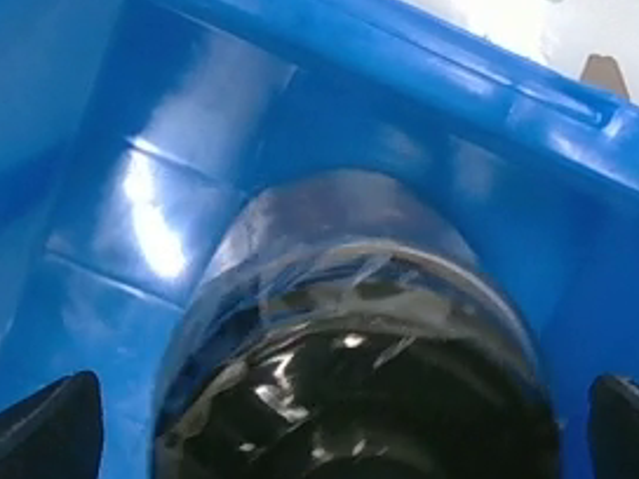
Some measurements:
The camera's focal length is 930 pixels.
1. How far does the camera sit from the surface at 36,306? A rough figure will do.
0.23 m
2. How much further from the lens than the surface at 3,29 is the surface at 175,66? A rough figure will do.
0.07 m
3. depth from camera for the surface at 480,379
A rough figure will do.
0.12 m
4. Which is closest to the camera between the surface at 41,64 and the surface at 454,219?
the surface at 41,64
